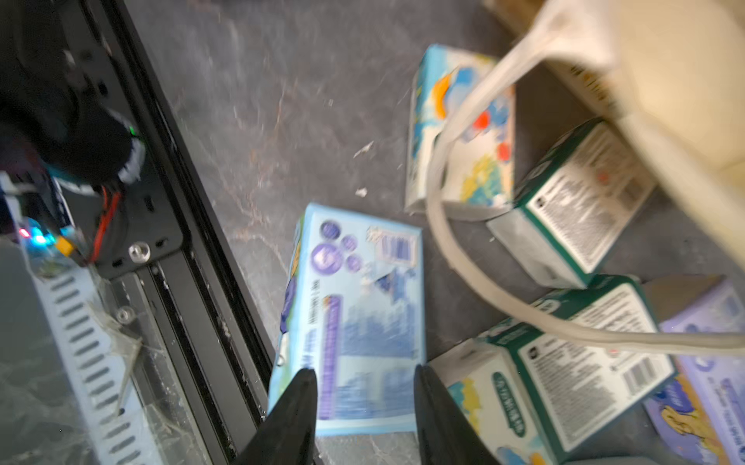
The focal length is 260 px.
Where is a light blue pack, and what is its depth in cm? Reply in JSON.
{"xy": [353, 312], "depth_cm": 18.6}
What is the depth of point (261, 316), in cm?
23.8
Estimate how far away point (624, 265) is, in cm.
29.9
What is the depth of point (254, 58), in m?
0.276
